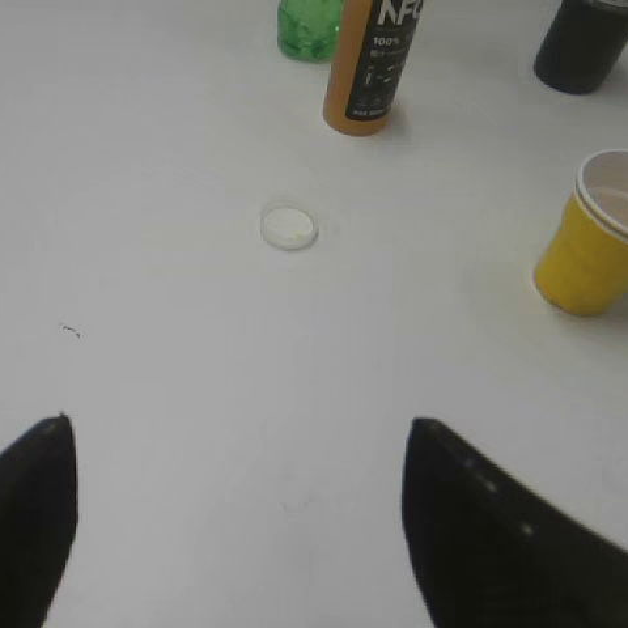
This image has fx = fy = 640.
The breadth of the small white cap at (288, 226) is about 4.0 centimeters.
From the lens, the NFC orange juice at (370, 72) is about 45.0 centimeters away.
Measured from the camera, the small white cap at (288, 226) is 44.0 centimeters away.
